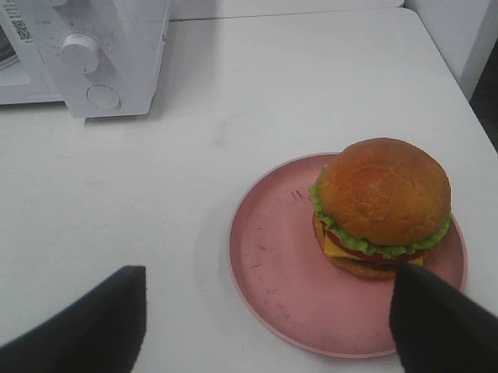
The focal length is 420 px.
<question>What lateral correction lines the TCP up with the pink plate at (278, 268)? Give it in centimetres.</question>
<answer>1.3 cm to the right</answer>
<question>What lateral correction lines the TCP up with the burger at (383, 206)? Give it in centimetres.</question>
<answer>9.1 cm to the right</answer>
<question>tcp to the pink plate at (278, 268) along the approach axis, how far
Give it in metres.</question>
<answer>0.229 m</answer>
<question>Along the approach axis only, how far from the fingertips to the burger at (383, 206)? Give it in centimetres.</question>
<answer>18.9 cm</answer>
